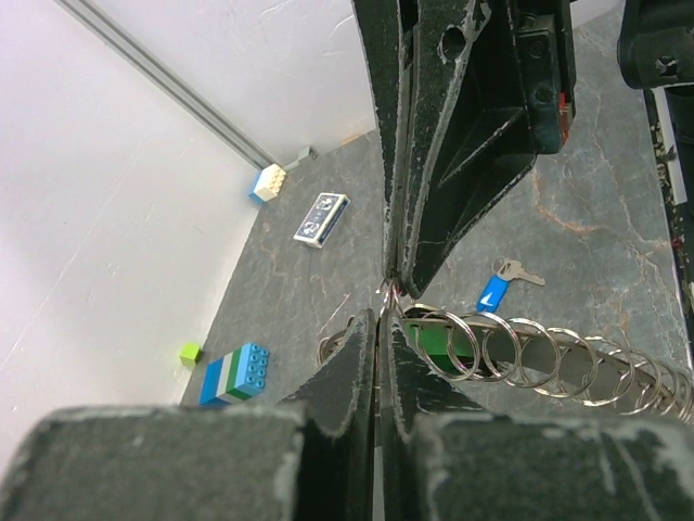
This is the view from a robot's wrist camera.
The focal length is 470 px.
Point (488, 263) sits 19.0 inches from the camera.
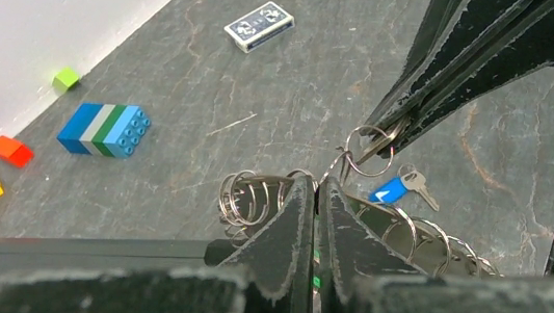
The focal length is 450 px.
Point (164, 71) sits 27.7 inches from the camera.
